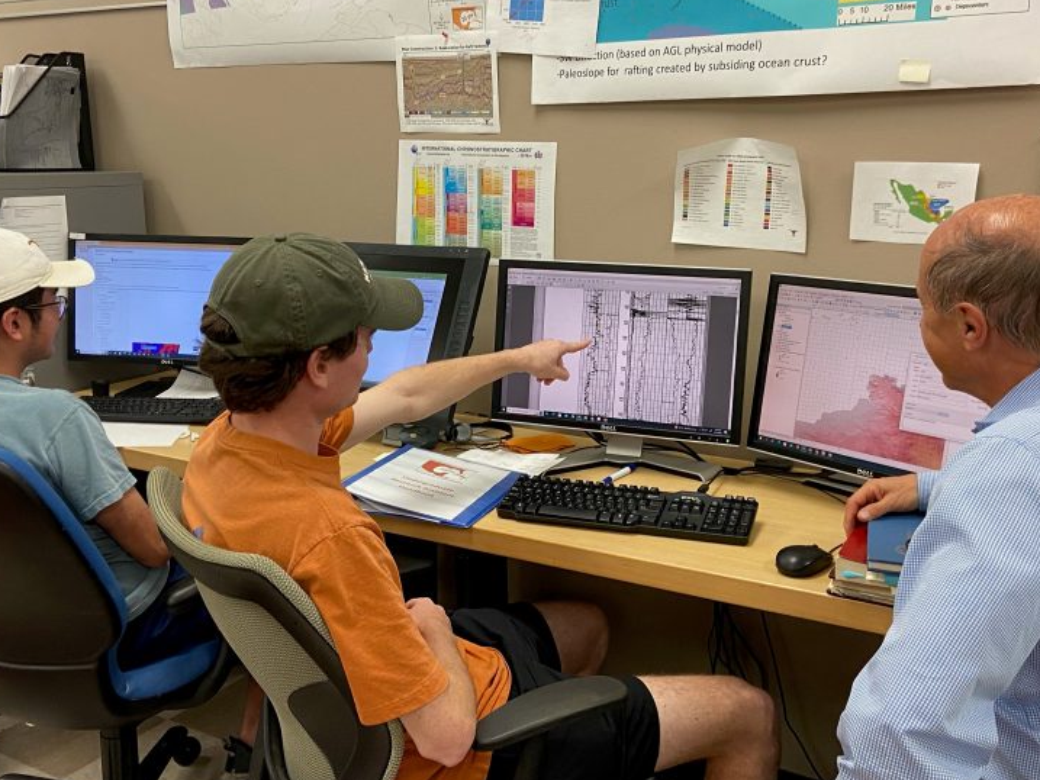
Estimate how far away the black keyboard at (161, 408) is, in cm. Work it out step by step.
Edges: (89, 405), (223, 408)
Physical span: about 32.1 cm
Span in pixels = sqrt((223 - 89)^2 + (408 - 405)^2) = 134 px
Focal length: about 1040 px
Distance from the camera = focal length * physical span / span in pixels = 1040 * 32.1 / 134 = 249.1 cm
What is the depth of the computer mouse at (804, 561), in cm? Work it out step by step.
Edges: (774, 562), (832, 560)
Physical span: about 8.9 cm
Span in pixels = sqrt((832 - 774)^2 + (562 - 560)^2) = 58 px
Distance from the camera = focal length * physical span / span in pixels = 1040 * 8.9 / 58 = 159.6 cm
